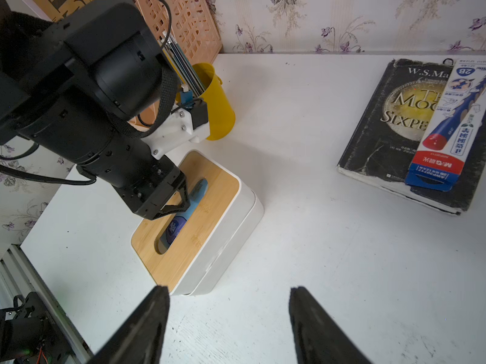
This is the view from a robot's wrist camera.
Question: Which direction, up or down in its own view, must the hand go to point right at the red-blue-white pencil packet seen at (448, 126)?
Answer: Up

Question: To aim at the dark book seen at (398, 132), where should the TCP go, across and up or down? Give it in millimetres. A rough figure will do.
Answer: 264 mm to the right, then 10 mm up

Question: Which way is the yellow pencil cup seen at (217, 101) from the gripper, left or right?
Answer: Left

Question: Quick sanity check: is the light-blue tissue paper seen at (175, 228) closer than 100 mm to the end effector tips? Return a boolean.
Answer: False

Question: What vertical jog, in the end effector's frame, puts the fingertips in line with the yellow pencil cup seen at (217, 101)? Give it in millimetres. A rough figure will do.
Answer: 39 mm up

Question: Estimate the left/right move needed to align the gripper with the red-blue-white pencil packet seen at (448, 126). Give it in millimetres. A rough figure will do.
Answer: 300 mm to the right

